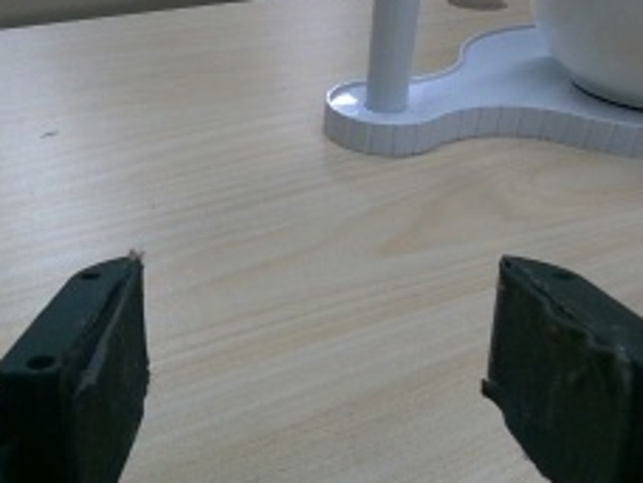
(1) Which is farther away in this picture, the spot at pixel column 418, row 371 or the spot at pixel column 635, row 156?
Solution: The spot at pixel column 635, row 156 is the more distant one.
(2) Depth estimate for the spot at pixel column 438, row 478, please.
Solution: That's 14.7 centimeters.
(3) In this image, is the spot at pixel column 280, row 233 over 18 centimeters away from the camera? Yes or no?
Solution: yes
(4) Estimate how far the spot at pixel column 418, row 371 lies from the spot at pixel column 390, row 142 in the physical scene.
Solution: They're about 13.5 centimeters apart.
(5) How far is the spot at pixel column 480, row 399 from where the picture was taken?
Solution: 16.8 centimeters from the camera.
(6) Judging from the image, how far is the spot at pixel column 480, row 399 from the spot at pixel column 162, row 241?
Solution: Around 12.2 centimeters.
